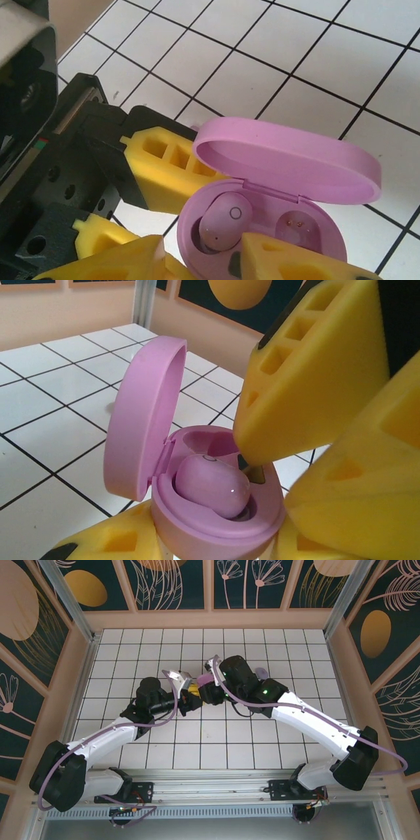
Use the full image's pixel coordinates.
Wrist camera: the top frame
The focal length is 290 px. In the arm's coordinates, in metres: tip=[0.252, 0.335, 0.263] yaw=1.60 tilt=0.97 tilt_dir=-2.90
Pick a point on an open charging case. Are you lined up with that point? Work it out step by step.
Open charging case: pixel (325, 246)
Spot straight below the gripper: (209, 251)
Gap right in the picture ≈ 0.038 m
Gap up in the picture ≈ 0.001 m
Picture right, in the arm's axes = (cos(yaw), sin(yaw)) = (cos(1.60), sin(1.60)) = (-0.029, 1.000)
Picture up, in the arm's axes = (-sin(yaw), cos(yaw)) = (-1.000, -0.029)
Move = gap right * picture right + gap up * picture up = 0.038 * (-0.029, 1.000) + 0.001 * (-1.000, -0.029) = (-0.002, 0.038) m
Goal = tip + move = (0.252, 0.335) + (-0.002, 0.038) = (0.250, 0.373) m
Length of the move = sqrt((-0.002)^2 + 0.038^2) = 0.038 m
Lined up (within 0.02 m)? 0.038 >= 0.02, so no
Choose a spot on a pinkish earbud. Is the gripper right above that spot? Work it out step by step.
Pinkish earbud: pixel (220, 225)
Spot straight below the gripper: (209, 251)
Gap right in the picture ≈ 0.004 m
Gap up in the picture ≈ 0.008 m
Picture right, in the arm's axes = (cos(yaw), sin(yaw)) = (cos(1.60), sin(1.60)) = (-0.029, 1.000)
Picture up, in the arm's axes = (-sin(yaw), cos(yaw)) = (-1.000, -0.029)
Move = gap right * picture right + gap up * picture up = 0.004 * (-0.029, 1.000) + 0.008 * (-1.000, -0.029) = (-0.008, 0.004) m
Goal = tip + move = (0.252, 0.335) + (-0.008, 0.004) = (0.244, 0.339) m
Length of the move = sqrt((-0.008)^2 + 0.004^2) = 0.009 m
Lined up (within 0.02 m)? 0.009 < 0.02, so yes
